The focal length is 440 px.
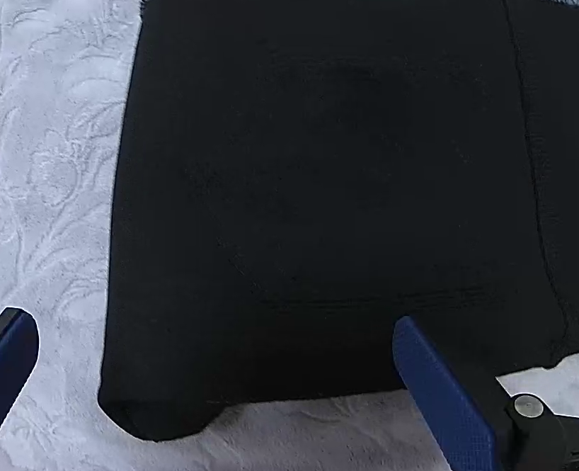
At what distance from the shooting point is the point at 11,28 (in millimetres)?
200

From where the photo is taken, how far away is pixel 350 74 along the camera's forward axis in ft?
0.52

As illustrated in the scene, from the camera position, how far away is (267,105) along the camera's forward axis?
0.15m

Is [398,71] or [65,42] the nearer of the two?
[398,71]

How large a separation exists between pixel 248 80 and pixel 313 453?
0.580ft

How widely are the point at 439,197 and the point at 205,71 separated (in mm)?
100

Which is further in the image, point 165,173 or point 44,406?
point 44,406

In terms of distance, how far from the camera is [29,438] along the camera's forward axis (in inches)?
7.84

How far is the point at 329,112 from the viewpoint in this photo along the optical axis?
0.514 feet

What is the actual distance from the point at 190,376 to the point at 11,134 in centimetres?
16.5

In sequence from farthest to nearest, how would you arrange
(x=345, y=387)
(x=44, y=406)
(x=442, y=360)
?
1. (x=44, y=406)
2. (x=345, y=387)
3. (x=442, y=360)

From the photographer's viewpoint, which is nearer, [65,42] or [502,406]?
[502,406]

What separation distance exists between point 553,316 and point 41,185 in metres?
0.25

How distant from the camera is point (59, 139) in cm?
20.4

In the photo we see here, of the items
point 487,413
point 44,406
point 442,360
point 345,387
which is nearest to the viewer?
point 487,413

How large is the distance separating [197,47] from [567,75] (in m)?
0.17

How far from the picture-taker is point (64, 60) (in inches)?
8.03

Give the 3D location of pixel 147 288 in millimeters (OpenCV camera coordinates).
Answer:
(-51, 20, 154)

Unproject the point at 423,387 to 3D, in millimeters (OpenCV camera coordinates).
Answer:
(34, 37, 100)

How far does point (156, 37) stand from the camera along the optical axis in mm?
159

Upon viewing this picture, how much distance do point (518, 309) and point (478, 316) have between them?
0.02m

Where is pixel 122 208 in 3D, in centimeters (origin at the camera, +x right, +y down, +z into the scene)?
(-6.2, -0.9, 15.6)

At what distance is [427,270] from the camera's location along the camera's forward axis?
0.518ft
